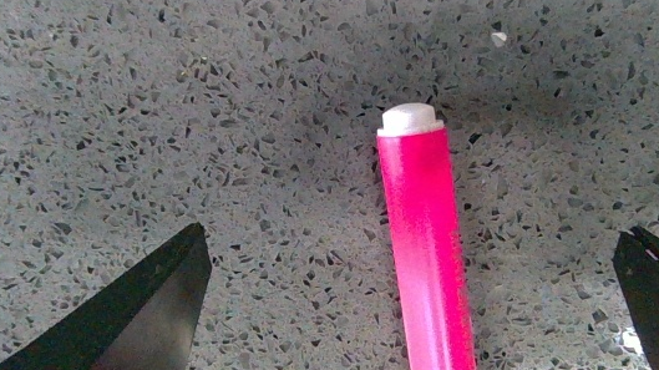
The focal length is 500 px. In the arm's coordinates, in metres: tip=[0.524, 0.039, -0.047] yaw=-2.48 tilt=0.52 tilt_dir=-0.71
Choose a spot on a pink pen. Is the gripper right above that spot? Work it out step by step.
Pink pen: at (427, 260)
Going straight down, the gripper lands at: (403, 232)
Gap right in the picture ≈ 0.006 m
Gap up in the picture ≈ -0.006 m
Picture right, in the arm's axes = (cos(yaw), sin(yaw)) = (cos(-2.48), sin(-2.48)) = (-0.789, -0.614)
Picture up, in the arm's axes = (-sin(yaw), cos(yaw)) = (0.614, -0.789)
Move = gap right * picture right + gap up * picture up = 0.006 * (-0.789, -0.614) + (-0.006) * (0.614, -0.789) = (-0.008, 0.001) m
New position = tip + move = (0.524, 0.039) + (-0.008, 0.001) = (0.516, 0.040) m
Distance to move = sqrt((-0.008)^2 + 0.001^2) = 0.008 m
Lined up (within 0.02 m)? 0.008 < 0.02, so yes
